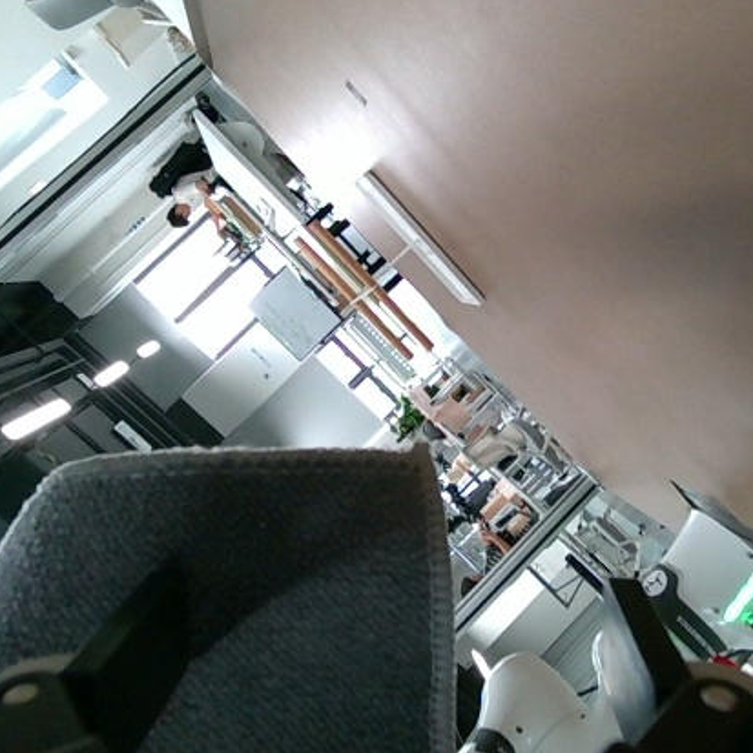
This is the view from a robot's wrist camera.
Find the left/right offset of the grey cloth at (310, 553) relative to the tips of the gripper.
Left 1.8 centimetres

